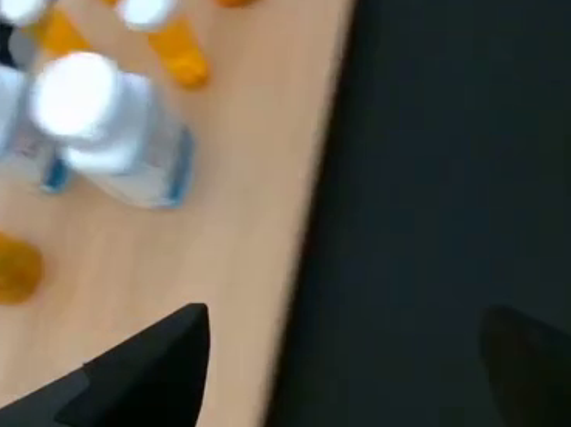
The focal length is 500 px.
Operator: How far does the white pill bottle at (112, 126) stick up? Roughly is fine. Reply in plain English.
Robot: Its top is 0.08 metres up.
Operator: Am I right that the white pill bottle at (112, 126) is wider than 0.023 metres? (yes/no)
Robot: yes
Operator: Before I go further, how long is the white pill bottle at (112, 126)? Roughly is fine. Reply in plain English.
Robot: Probably 0.09 metres.
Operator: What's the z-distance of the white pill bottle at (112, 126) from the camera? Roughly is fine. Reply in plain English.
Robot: About 0.21 metres.
